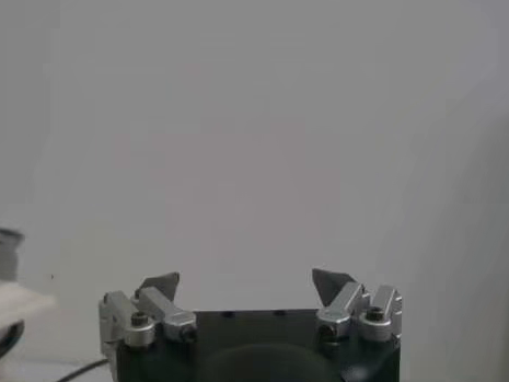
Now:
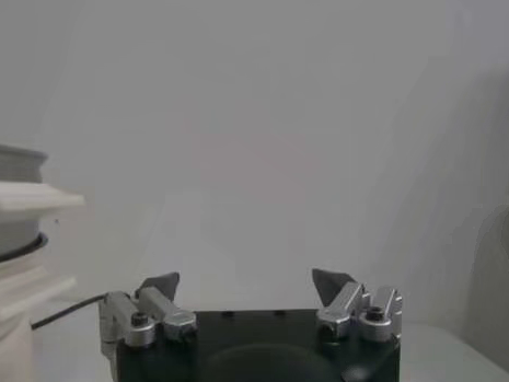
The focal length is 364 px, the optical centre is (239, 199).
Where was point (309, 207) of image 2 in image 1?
[320, 262]
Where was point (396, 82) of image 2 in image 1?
[412, 127]
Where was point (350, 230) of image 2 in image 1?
[366, 287]
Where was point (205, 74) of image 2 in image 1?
[208, 123]
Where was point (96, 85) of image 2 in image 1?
[95, 136]
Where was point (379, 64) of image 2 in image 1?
[392, 108]
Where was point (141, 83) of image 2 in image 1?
[141, 133]
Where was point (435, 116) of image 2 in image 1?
[455, 163]
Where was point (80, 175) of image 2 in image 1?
[76, 229]
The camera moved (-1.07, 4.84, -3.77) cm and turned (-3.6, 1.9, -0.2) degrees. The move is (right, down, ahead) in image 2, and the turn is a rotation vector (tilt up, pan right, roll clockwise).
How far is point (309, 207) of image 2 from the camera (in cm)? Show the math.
Match in image 1: (320, 262)
Lens distortion: small
Without the rotation = (320, 262) rotated by (3.6, -1.9, 0.2) degrees = (307, 239)
Parallax in y = 239 - 207 = 32 px
Pixels from centre = 239 - 199 = 40 px
Depth = (focal length * move down - pixels from centre * move ahead) / parallax = (364 * 4.84 - 40 * (-3.77)) / 32 = (1761.76 - (-150.8)) / 32 = 1912.56 / 32 = 59.8 cm
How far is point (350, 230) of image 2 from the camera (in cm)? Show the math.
Match in image 1: (366, 287)
Lens distortion: small
Without the rotation = (366, 287) rotated by (3.6, -1.9, 0.2) degrees = (351, 263)
Parallax in y = 263 - 230 = 33 px
Pixels from centre = 263 - 199 = 64 px
Depth = (focal length * move down - pixels from centre * move ahead) / parallax = (364 * 4.84 - 64 * (-3.77)) / 33 = (1761.76 - (-241.28)) / 33 = 2003.04 / 33 = 60.7 cm
